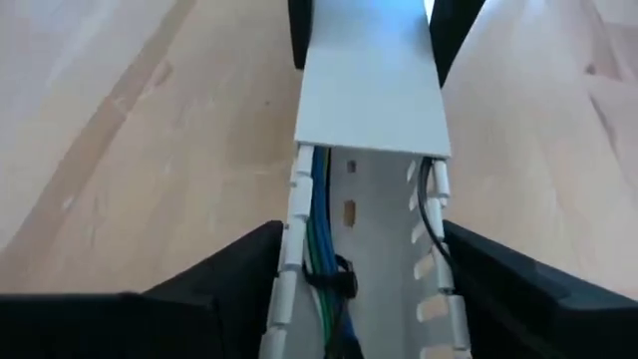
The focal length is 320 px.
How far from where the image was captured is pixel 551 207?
0.521ft

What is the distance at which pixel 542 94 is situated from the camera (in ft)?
0.671

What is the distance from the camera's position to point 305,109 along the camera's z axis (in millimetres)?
108

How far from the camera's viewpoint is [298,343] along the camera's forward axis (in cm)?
11.1

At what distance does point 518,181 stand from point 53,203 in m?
0.213

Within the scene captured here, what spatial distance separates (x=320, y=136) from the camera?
4.05 inches

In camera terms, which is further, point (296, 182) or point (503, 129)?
point (503, 129)

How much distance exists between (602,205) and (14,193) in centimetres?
27.0

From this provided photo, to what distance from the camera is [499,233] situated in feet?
0.484

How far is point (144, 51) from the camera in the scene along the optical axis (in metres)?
0.180

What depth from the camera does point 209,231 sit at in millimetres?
131

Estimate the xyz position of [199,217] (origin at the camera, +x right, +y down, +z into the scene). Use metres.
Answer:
(-0.051, 0.015, 0.134)

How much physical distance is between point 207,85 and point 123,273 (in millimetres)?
102

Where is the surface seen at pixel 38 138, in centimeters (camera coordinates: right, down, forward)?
(-12.8, -2.0, 14.4)

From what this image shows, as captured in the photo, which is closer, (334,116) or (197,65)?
(334,116)

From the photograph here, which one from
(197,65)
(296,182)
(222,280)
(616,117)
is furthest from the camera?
(616,117)

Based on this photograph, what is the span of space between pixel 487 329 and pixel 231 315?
0.061 metres
